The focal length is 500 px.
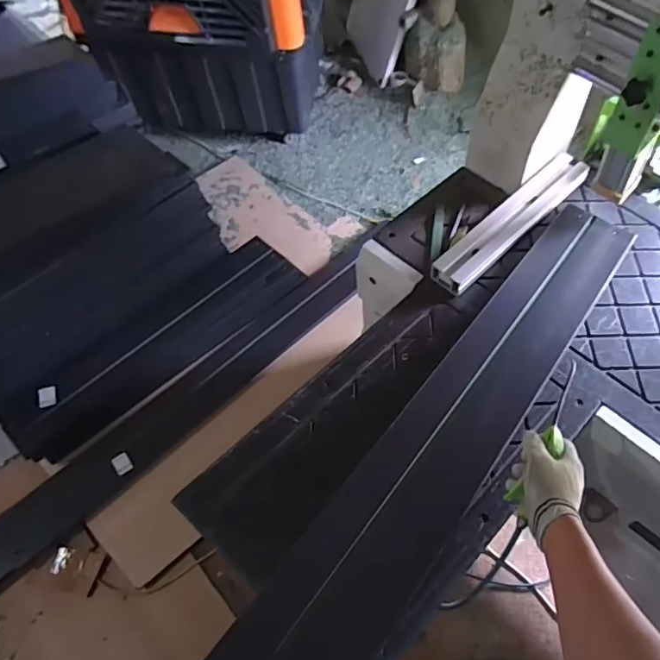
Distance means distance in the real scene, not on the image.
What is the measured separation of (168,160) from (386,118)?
1.123 m

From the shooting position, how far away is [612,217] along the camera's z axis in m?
1.035

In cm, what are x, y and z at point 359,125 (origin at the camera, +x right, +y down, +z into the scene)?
(16.5, -89.5, 241.3)

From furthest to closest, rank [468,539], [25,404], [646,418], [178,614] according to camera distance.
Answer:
[25,404] → [178,614] → [646,418] → [468,539]

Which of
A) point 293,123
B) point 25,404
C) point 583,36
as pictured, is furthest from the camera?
point 293,123

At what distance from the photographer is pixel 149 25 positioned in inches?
80.39

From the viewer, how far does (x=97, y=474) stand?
1550 mm

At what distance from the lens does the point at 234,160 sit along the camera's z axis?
7.835 feet

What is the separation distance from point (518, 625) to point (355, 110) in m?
2.205

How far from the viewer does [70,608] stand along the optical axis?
4.560 feet

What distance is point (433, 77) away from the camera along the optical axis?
235.7cm

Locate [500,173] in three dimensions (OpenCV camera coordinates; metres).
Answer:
(0.371, -0.323, 1.067)

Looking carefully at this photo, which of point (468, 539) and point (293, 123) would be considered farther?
point (293, 123)

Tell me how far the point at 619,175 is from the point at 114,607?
1.616 metres

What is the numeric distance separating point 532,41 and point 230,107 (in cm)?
155.6

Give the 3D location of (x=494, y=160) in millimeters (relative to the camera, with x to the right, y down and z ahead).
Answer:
(355, -348, 1063)

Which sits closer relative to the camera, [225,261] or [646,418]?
[646,418]

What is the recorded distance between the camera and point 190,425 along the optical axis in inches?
65.69

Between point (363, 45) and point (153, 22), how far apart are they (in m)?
0.956

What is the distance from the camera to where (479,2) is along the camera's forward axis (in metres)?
2.303

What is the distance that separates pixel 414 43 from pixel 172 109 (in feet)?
3.486

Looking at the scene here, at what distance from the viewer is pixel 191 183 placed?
170.3 centimetres

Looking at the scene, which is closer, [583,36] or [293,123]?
[583,36]
